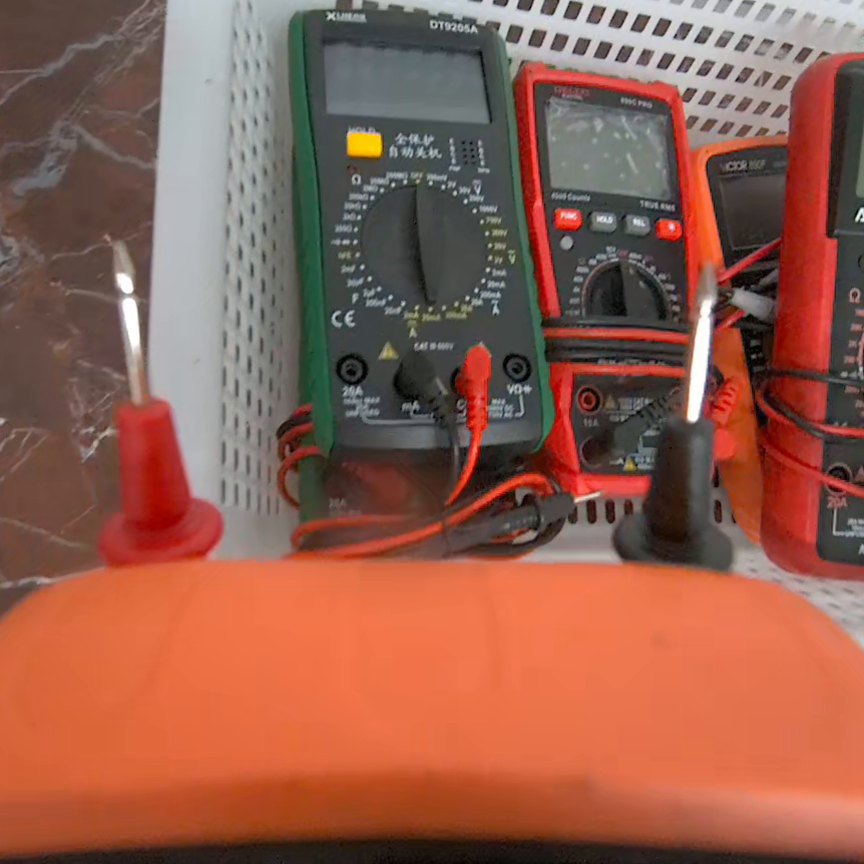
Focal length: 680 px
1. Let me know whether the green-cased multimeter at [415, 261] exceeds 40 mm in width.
Yep.
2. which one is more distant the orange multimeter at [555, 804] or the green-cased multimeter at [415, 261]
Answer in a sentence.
In this photo, of the orange multimeter at [555, 804] and the green-cased multimeter at [415, 261], the more distant one is the green-cased multimeter.
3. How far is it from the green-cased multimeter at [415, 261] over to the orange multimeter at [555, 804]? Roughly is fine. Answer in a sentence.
The distance separating the green-cased multimeter at [415, 261] and the orange multimeter at [555, 804] is roughly 201 mm.
